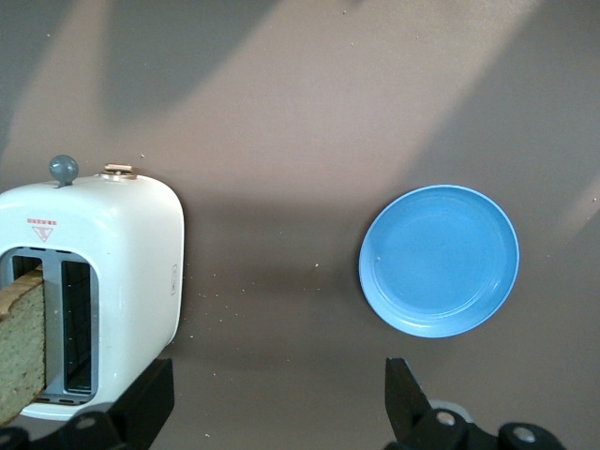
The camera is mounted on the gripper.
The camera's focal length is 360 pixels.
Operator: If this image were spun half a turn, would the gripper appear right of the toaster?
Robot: No.
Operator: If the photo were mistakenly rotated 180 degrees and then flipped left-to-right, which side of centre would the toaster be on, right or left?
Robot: Left.
